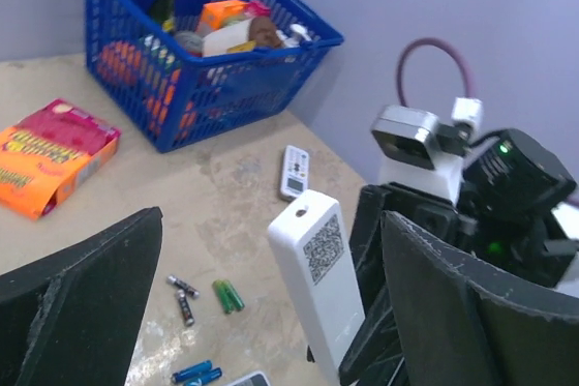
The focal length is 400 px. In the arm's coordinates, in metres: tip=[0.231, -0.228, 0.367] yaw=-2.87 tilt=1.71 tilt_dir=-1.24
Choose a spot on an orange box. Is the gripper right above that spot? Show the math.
Orange box: at (27, 169)
Going straight down, the gripper lands: below the picture
Offset right in the picture ≈ -0.190 m
Offset up in the picture ≈ 0.255 m
Picture right, in the arm's axes = (cos(yaw), sin(yaw)) = (cos(-2.87), sin(-2.87)) = (-0.963, -0.268)
Picture up, in the arm's axes = (-sin(yaw), cos(yaw)) = (0.268, -0.963)
Move = offset right * picture right + offset up * picture up = -0.190 * (-0.963, -0.268) + 0.255 * (0.268, -0.963) = (0.251, -0.195) m
New position = tip + move = (0.231, -0.228) + (0.251, -0.195) = (0.482, -0.423) m
Length of the move = sqrt(0.251^2 + (-0.195)^2) = 0.318 m
Lined up (within 0.02 m)? 0.318 >= 0.02, so no
